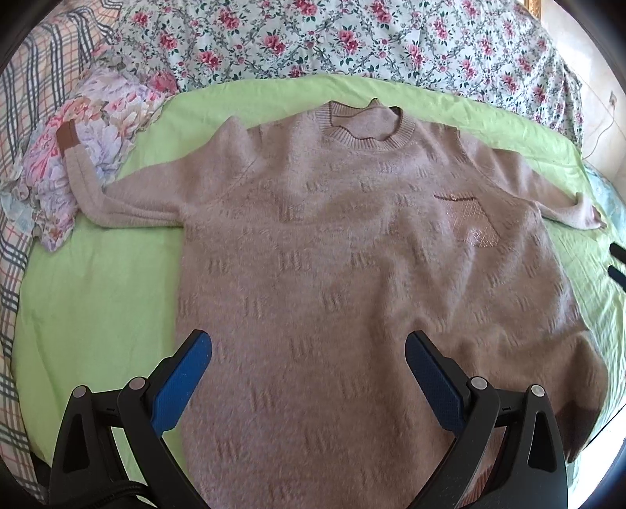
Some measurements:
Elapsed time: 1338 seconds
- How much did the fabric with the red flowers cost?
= I can't tell what it cost from a photo.
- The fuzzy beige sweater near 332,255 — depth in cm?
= 22.8
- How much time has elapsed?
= 1338 seconds have elapsed.
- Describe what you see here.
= A brownish-pink knitted sweater is spread out on a light green sheet, with patterned fabrics around it and the black and blue jaws of a gripper in front.
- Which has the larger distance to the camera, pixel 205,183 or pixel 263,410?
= pixel 205,183
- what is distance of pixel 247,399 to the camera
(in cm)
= 16.1
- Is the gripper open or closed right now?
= It is open.
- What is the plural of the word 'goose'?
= The plural of 'goose' is 'geese'.
